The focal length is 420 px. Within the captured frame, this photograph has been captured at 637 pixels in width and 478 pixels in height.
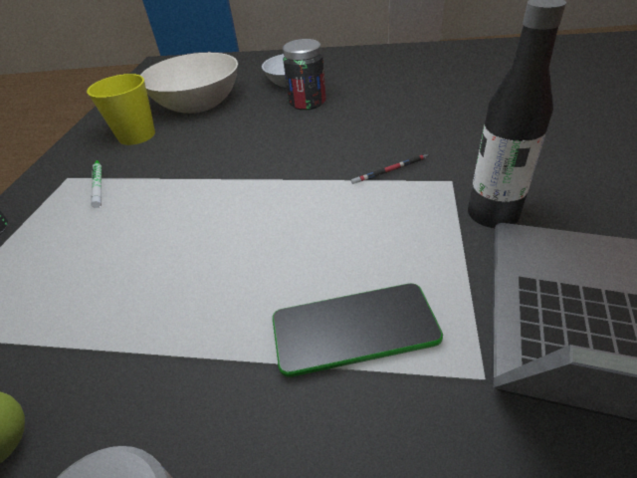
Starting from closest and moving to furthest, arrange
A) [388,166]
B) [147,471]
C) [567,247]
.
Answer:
[147,471] < [567,247] < [388,166]

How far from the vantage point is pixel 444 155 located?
617mm

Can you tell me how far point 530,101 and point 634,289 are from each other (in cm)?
20.4

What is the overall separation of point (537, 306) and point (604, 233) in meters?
0.157

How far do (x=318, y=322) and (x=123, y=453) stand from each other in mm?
208

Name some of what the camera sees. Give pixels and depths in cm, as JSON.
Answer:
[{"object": "pen", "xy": [388, 168], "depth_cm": 58.9}, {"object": "cup", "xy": [124, 107], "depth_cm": 66.8}, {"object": "phone", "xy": [353, 329], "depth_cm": 39.6}, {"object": "bottle", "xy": [517, 121], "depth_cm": 40.6}]

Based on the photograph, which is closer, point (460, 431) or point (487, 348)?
point (460, 431)

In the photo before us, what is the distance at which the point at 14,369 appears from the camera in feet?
1.333

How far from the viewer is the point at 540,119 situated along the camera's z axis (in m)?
0.403

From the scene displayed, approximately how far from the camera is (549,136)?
2.071 feet

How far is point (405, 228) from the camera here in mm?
505

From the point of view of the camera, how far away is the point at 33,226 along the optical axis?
1.867 feet

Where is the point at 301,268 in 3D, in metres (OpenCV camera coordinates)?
(-0.019, 0.033, 0.471)

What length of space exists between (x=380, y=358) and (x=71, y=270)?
375 millimetres

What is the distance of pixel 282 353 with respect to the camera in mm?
383

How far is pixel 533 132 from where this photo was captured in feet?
1.351

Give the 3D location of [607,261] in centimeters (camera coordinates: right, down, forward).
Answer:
(29.4, 2.3, 42.9)

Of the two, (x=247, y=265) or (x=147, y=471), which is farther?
(x=247, y=265)
